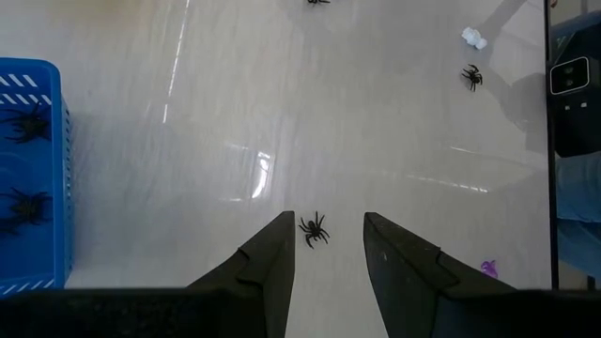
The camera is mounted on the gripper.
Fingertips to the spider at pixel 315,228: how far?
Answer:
7.4 in.
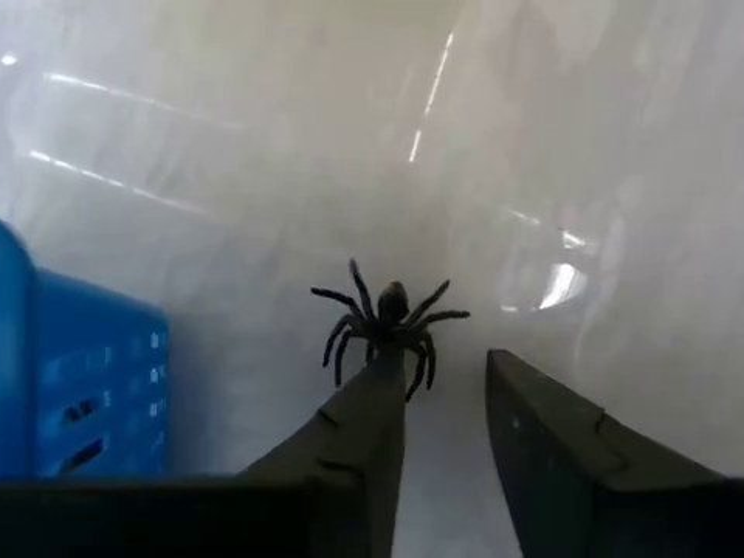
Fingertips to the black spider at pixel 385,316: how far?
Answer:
0.7 in.
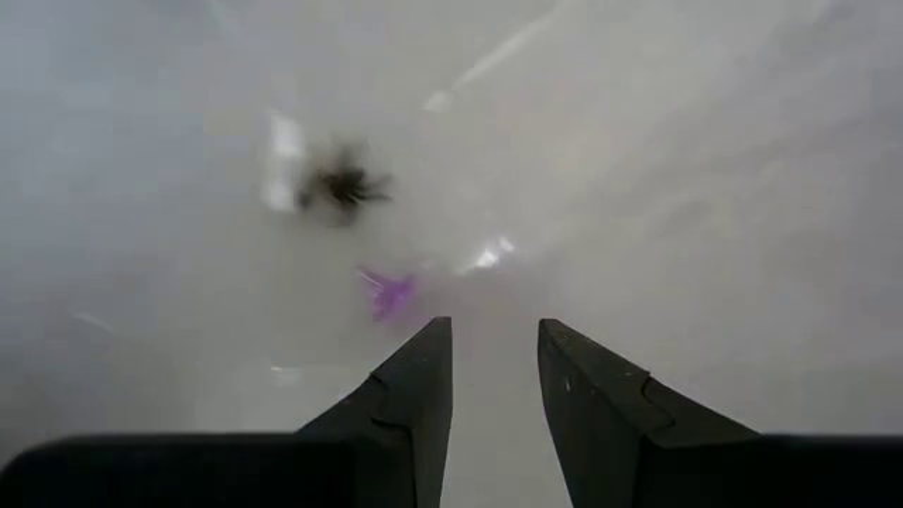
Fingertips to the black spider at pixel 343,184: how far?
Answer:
4.0 in.
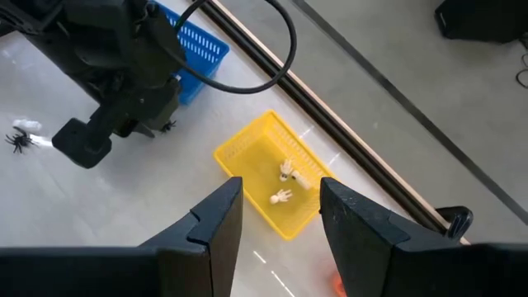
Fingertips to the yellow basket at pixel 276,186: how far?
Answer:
12.0 in.
